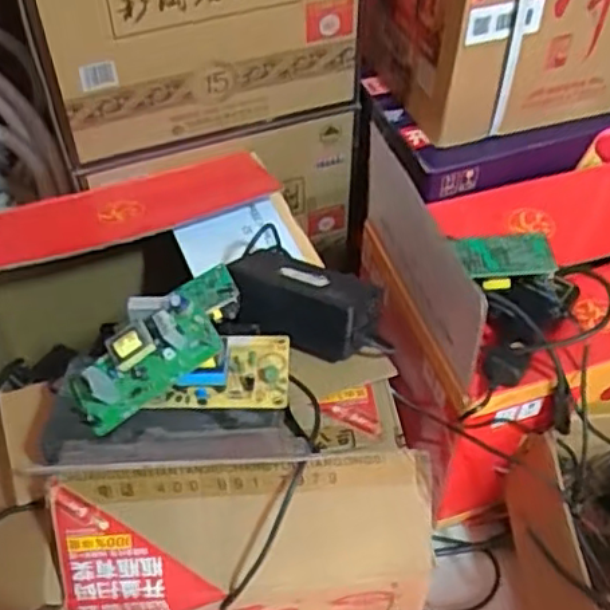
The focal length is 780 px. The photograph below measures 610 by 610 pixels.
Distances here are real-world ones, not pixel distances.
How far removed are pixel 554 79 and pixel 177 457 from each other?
659mm

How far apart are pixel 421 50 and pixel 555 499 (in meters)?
0.539

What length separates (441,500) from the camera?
0.934 m

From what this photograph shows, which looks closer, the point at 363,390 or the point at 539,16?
the point at 363,390

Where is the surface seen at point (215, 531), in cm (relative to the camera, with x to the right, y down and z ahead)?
(-7.4, 18.6, 62.5)

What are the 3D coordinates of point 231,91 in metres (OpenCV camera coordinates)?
(-0.092, -0.262, 0.986)

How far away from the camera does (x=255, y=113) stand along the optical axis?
1.019m

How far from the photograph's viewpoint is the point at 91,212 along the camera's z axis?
946mm

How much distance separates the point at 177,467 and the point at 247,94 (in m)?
0.551

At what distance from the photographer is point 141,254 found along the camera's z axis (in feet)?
3.417

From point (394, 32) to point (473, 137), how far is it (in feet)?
0.539

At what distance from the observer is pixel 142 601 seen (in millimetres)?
637

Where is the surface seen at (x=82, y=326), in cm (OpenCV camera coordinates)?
(-31.8, 3.2, 110.6)

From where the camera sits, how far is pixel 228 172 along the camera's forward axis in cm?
105.0

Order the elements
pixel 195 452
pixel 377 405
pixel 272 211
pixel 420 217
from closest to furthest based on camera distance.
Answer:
pixel 195 452 → pixel 377 405 → pixel 420 217 → pixel 272 211

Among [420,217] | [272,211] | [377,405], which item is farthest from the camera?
[272,211]

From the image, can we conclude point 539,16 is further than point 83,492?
Yes

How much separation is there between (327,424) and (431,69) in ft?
1.563

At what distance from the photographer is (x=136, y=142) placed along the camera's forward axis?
3.220ft

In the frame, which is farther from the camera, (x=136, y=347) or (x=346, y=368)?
(x=346, y=368)

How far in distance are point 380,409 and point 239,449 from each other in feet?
0.662

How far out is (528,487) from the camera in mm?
820

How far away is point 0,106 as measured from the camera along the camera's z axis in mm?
1165
